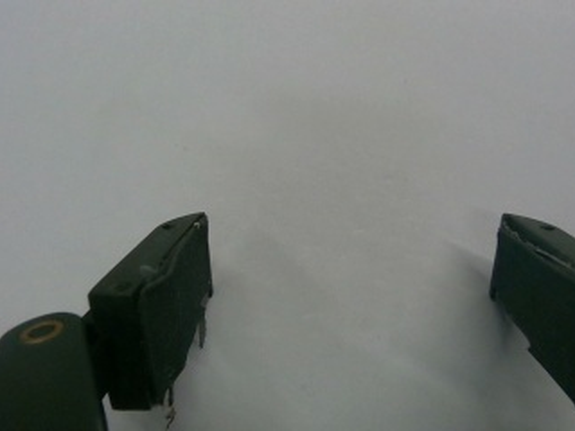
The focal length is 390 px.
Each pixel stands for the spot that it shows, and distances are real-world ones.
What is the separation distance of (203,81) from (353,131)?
2.49 inches

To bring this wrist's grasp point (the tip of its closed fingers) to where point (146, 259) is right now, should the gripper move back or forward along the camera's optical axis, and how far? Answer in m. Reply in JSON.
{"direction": "back", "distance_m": 0.036}

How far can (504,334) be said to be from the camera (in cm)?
11.0

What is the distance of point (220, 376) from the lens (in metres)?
0.107

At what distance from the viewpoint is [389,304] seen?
11.5cm

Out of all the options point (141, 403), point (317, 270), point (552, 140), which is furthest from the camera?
point (552, 140)

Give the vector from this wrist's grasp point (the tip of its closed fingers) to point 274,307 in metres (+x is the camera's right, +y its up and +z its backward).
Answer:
(-0.022, -0.021, -0.005)

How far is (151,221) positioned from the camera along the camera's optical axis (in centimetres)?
13.0

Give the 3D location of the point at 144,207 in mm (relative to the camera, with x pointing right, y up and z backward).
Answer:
(-46, 3, -132)

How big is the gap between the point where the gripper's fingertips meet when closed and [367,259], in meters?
0.015

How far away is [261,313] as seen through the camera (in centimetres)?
11.5

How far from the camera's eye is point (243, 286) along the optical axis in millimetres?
119

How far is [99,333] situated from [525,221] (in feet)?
0.299

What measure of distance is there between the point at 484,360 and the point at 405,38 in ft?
0.452

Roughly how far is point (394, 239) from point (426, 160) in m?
0.036

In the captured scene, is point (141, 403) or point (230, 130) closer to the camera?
point (141, 403)

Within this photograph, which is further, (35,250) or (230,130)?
(230,130)

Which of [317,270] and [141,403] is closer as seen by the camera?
[141,403]

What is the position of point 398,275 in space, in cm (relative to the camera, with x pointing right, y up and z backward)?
(3.5, -1.9, -12.0)

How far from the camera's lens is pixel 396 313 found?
0.374 ft

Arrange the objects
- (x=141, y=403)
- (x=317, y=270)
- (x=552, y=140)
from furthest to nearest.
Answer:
1. (x=552, y=140)
2. (x=317, y=270)
3. (x=141, y=403)

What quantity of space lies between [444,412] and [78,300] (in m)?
0.107

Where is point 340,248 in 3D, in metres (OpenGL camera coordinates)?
(0.017, -0.011, -0.124)

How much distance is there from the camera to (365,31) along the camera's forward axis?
0.571 feet

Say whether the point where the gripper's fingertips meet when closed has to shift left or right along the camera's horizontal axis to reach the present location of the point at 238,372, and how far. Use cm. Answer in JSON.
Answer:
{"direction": "left", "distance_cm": 3.1}

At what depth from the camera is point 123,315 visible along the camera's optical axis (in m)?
0.066

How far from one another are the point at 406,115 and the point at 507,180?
45 millimetres
